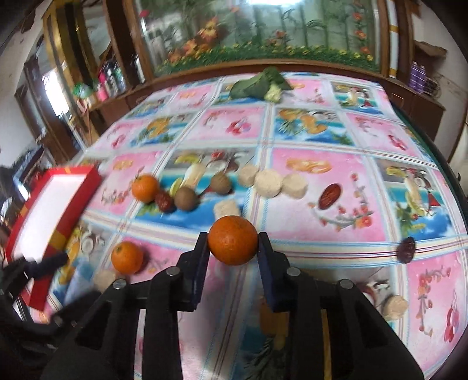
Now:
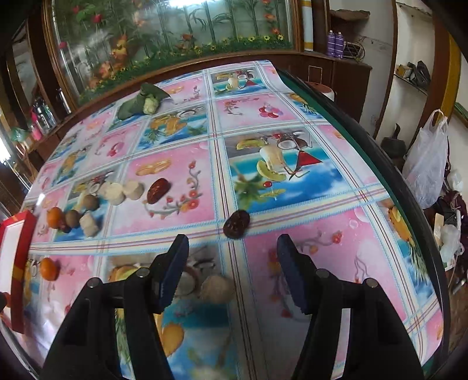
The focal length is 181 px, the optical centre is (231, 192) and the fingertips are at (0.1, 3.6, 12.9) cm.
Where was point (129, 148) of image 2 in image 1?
[262, 132]
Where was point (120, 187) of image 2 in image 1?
[279, 178]
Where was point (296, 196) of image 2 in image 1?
[431, 232]
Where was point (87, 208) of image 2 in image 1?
[210, 189]
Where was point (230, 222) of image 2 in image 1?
[404, 246]
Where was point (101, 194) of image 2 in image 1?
[242, 178]
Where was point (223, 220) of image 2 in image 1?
[393, 244]
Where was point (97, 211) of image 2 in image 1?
[231, 197]
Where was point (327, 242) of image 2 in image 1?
[444, 274]
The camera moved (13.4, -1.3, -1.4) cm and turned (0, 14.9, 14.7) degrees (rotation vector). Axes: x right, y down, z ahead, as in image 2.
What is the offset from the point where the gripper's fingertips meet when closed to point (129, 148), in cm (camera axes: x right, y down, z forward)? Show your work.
Same point in image 1: (262, 132)
Lens distortion: too large to triangulate
Estimated depth ~ 27.4 cm
Right of the camera ~ -18.0 cm
Down from the camera ~ -7.9 cm
Offset = (right, down, depth) - fingertips = (-18.0, -7.9, 27.4) - (0.1, 3.6, 12.9) = (-18.1, -11.5, 14.5) cm
Would the fingertips close on that exact spot? no
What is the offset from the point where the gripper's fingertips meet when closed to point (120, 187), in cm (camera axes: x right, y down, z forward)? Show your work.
Same point in image 1: (279, 178)
Lens distortion: too large to triangulate
Estimated depth ~ 19.3 cm
Right of the camera ~ -13.7 cm
Down from the camera ~ -0.7 cm
Offset = (right, down, depth) - fingertips = (-13.7, -0.7, 19.3) - (0.1, 3.6, 12.9) = (-13.8, -4.3, 6.4) cm
Would the fingertips close on that exact spot? no
